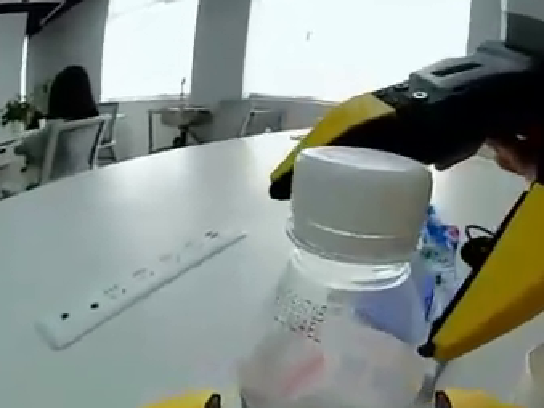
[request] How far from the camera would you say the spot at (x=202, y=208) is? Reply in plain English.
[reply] It's about 56.1 cm away.
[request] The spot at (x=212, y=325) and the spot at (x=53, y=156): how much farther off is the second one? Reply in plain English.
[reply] by 109.8 cm
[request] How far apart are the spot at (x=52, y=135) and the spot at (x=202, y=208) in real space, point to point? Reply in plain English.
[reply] Roughly 122.8 cm.
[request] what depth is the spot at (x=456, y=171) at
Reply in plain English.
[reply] 105.4 cm from the camera.
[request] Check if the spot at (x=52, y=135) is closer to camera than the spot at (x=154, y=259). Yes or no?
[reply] no
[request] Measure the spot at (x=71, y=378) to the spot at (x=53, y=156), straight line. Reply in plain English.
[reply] Around 152.6 cm.
